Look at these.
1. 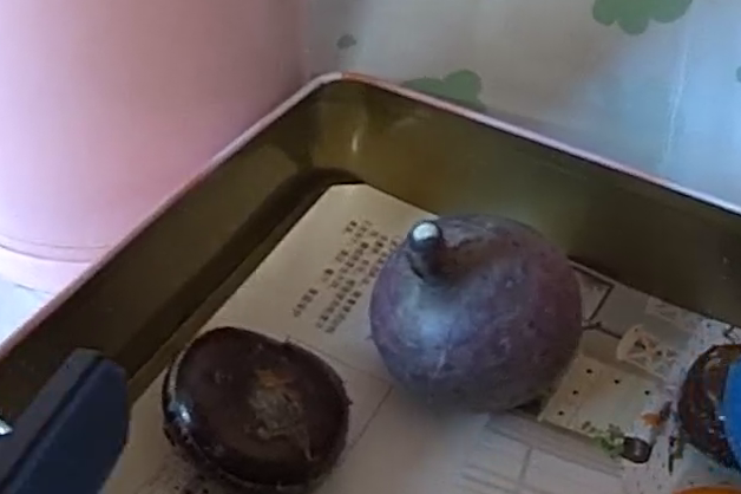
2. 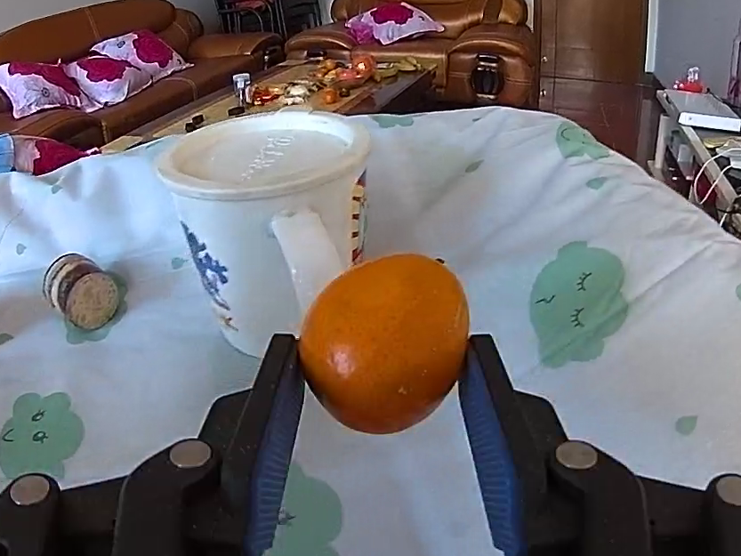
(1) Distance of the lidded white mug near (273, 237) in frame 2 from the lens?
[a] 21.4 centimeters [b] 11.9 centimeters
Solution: [a] 21.4 centimeters
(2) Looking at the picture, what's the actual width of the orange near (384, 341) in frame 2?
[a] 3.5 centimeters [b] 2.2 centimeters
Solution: [a] 3.5 centimeters
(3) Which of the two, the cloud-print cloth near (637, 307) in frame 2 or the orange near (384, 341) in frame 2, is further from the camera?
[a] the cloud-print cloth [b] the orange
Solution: [a] the cloud-print cloth
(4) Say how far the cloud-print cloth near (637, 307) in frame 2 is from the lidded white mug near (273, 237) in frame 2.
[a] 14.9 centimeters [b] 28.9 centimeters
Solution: [a] 14.9 centimeters
